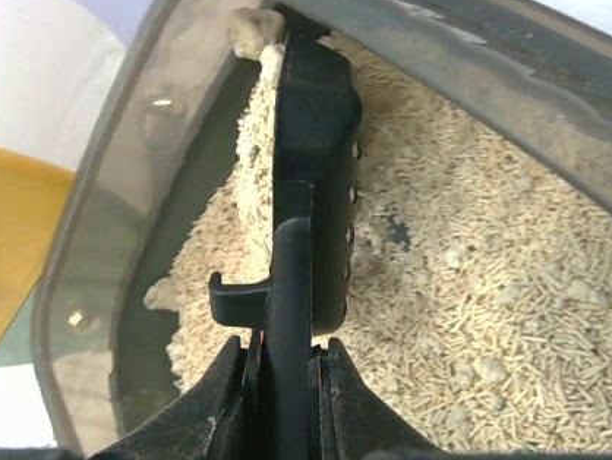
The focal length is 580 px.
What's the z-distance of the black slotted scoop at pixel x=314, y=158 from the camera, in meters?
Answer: About 0.174 m
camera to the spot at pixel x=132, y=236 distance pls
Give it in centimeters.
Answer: About 31.9 cm
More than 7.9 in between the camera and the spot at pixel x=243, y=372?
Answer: No
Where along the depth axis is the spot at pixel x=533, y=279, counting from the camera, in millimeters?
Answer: About 196 mm
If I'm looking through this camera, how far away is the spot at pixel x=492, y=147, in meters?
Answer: About 0.222 m
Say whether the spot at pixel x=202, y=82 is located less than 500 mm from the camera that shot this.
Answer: Yes
